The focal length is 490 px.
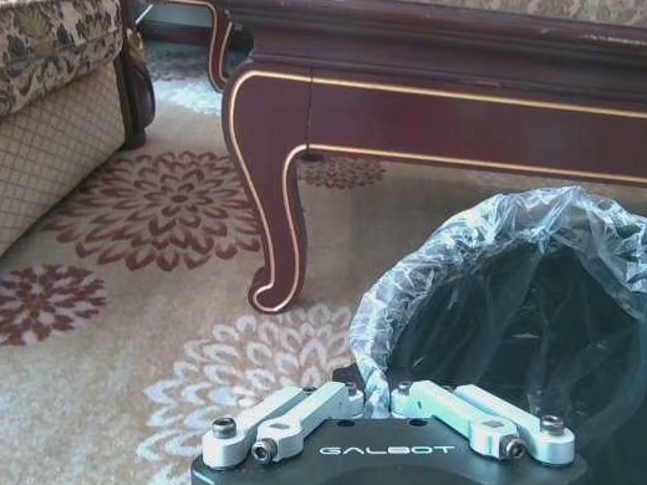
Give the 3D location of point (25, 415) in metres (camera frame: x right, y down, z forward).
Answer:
(-0.396, 0.231, 0.655)

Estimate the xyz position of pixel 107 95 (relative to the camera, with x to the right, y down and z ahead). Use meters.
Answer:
(-0.517, -0.353, 1.211)

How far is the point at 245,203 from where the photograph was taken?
47.02 inches

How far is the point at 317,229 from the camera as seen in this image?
1.122 meters

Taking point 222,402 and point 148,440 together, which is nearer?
point 148,440

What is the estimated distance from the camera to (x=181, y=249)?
39.94 inches

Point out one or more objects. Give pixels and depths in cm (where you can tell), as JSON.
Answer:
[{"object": "black trash bin", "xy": [566, 320]}, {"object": "dark table", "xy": [469, 70], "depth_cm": 62.4}]

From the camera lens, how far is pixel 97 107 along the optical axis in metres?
1.167

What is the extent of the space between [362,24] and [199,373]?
0.533 m

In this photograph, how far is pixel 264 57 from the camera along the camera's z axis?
64.1 centimetres

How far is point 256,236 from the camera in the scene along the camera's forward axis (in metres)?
1.072

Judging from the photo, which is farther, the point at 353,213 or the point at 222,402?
the point at 353,213

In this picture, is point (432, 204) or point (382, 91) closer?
point (382, 91)

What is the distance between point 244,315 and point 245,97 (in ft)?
1.220

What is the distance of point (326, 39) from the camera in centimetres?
61.5

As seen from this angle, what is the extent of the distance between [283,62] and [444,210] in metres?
0.718

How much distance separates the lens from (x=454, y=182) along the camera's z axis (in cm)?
140.5

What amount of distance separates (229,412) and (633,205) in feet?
4.115
